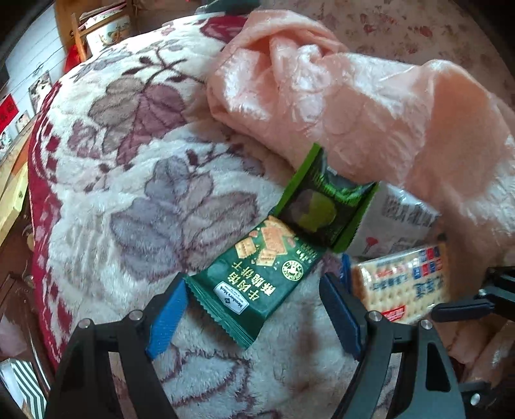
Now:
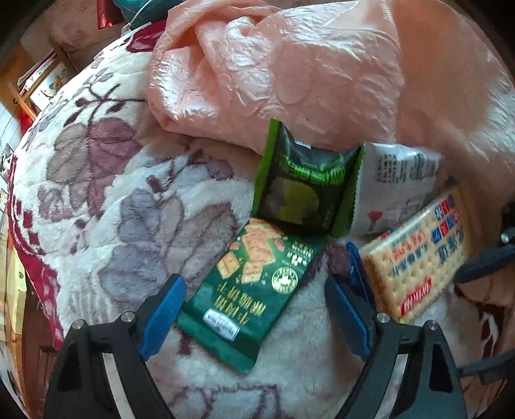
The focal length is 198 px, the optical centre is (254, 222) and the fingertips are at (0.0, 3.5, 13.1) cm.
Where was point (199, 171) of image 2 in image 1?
[235, 161]
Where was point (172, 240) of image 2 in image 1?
[194, 209]
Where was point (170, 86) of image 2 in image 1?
[234, 80]
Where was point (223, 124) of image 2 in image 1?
[270, 131]
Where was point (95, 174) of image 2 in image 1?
[136, 129]
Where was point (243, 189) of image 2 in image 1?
[270, 188]
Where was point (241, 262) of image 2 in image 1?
[258, 248]
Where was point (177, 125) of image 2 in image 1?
[227, 116]
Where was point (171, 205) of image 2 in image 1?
[202, 180]
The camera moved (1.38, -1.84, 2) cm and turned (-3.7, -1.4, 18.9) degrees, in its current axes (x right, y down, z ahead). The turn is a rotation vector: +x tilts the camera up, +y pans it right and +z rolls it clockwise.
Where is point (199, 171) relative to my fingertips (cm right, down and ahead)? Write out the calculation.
Same point in image 1: (235, 161)
Lens distortion: too large to triangulate
Depth by eye ≈ 16.2 cm
Right of the camera ≈ -4.8 cm
Down from the camera ≈ -4.4 cm
Offset = (right, down, depth) - fingertips = (-4.8, -4.4, 16.2) - (0.0, 3.5, 13.1) = (-4.8, -7.9, 3.1) cm
Between the fingers? no
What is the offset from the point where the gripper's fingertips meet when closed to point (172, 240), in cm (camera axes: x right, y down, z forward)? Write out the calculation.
Same point in image 1: (194, 209)
Lens distortion: too large to triangulate
Depth by eye ≈ 13.8 cm
Right of the camera ≈ -6.1 cm
Down from the camera ≈ 1.3 cm
Offset = (right, down, depth) - fingertips = (-6.1, 1.3, 13.8) - (0.0, 3.5, 13.1) = (-6.1, -2.2, 0.7) cm
Between the fingers? no
